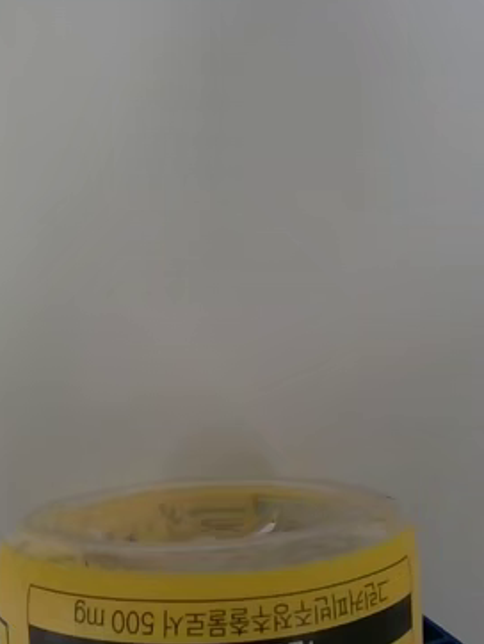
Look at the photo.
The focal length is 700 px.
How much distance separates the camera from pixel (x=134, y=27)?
14.7 cm.
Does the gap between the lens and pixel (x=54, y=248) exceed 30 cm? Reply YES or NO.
NO.
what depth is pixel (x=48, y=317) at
14.3 cm.
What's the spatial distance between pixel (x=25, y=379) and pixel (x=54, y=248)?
2.8 cm.
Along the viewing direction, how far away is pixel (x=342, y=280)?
14.3 cm.
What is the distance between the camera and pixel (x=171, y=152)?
14.5 cm.
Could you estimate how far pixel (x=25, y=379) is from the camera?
14.3 cm.
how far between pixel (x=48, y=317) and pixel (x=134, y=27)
6.0 cm.
